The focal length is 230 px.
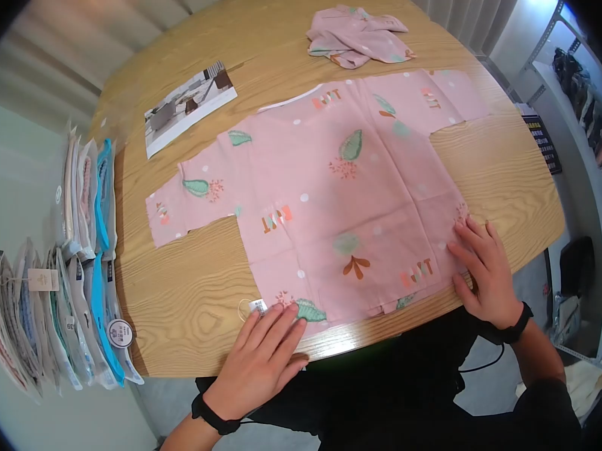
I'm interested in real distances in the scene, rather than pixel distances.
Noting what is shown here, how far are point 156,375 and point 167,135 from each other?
0.51 m

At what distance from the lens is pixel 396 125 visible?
0.32 m

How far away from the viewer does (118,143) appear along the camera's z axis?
0.46 m

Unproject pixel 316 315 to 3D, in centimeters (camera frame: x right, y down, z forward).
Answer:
(2.1, 12.1, 29.4)

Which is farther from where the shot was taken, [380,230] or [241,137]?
[241,137]

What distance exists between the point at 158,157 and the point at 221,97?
182 mm

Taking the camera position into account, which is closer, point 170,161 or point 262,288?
point 262,288

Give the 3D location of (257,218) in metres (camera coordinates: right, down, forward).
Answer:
(-0.063, -0.010, 0.332)

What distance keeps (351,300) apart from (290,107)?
319mm

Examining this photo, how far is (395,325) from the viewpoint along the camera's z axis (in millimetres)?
276

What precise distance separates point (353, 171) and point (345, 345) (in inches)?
9.60

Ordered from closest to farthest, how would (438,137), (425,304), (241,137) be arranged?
(425,304), (438,137), (241,137)

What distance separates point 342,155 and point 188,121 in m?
0.32

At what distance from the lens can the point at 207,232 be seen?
0.35m

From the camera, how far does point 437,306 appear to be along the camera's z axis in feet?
0.88

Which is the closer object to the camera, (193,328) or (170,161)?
(193,328)

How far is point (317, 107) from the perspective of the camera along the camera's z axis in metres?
0.35

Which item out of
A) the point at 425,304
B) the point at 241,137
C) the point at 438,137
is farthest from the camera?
the point at 241,137

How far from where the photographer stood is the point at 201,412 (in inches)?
7.91

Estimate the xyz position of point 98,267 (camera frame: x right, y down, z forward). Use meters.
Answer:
(-0.396, 0.078, 0.316)

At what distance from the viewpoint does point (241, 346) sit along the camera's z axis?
25.8 centimetres

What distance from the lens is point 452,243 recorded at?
10.75 inches

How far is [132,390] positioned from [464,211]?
212.8 cm
